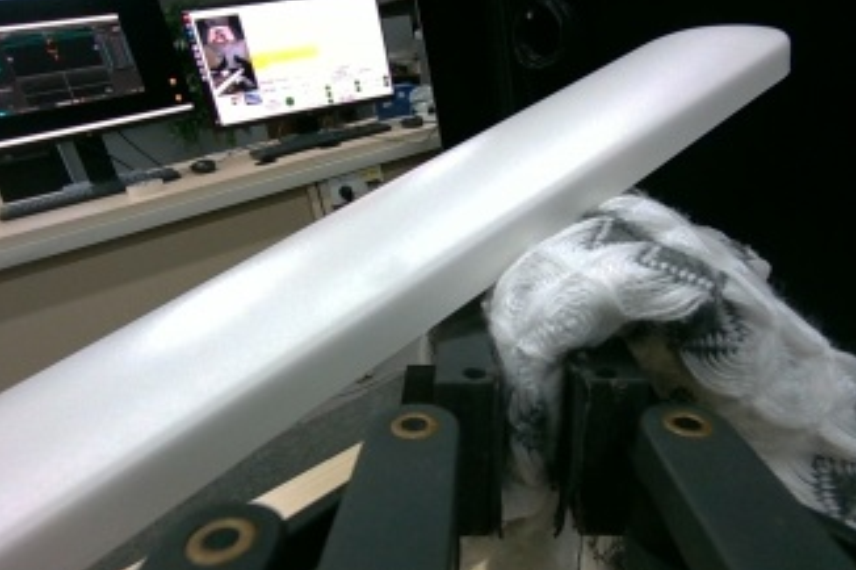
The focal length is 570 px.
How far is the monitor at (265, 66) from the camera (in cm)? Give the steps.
Actual size ~ 59.0 cm
Edge pixels: (199, 75), (384, 50)
Size in the image = sqrt((384 - 199)**2 + (75 - 50)**2) = 187 px
Distance = focal length * actual size / size in the image = 570 * 59.0 / 187 = 179.8 cm
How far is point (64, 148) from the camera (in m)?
1.684
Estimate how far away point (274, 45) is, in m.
1.787
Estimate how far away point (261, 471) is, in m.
1.554
